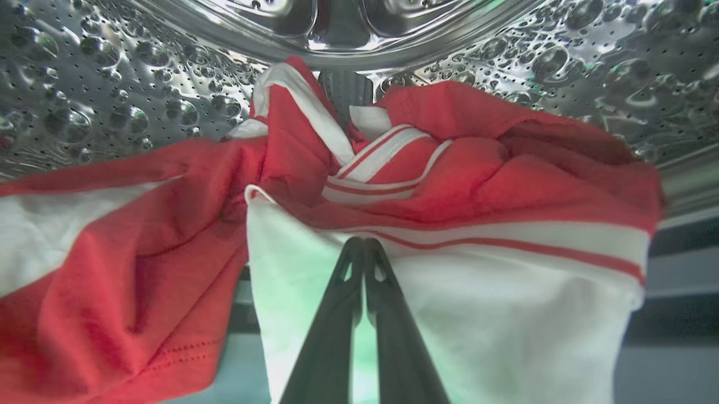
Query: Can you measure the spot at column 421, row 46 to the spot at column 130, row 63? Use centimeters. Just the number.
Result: 27.5
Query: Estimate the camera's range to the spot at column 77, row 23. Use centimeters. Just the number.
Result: 19.8
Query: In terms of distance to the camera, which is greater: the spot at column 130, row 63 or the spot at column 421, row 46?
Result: spot at column 421, row 46
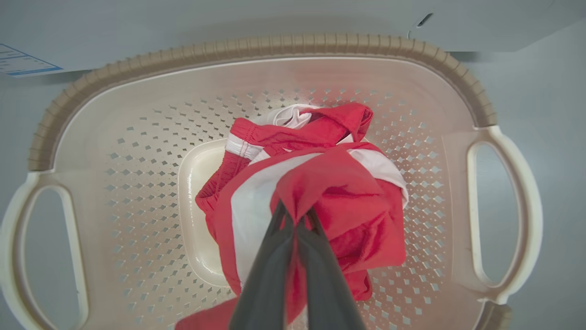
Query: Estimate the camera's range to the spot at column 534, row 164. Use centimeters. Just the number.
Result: 39.6
